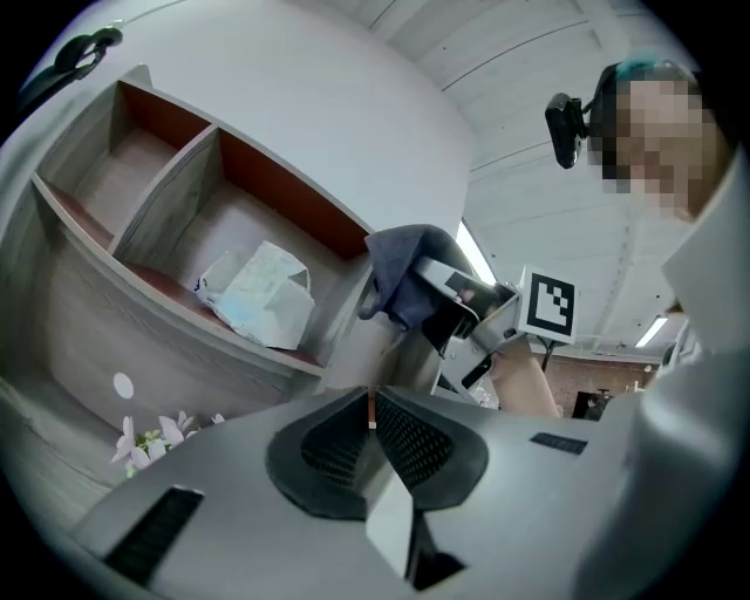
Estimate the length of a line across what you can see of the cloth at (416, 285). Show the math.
Physical span: about 11.9 cm
Edge pixels: (413, 327), (422, 225)
Apparent span = sqrt((422 - 413)^2 + (327 - 225)^2) = 102 px
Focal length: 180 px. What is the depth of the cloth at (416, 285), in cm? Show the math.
Distance from the camera = focal length * physical span / apparent span = 180 * 11.9 / 102 = 21.0 cm
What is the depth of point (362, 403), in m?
0.097
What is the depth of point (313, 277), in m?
0.339
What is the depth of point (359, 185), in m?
0.393
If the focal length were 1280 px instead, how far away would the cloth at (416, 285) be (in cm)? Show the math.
Distance from the camera = focal length * physical span / apparent span = 1280 * 11.9 / 102 = 149.3 cm
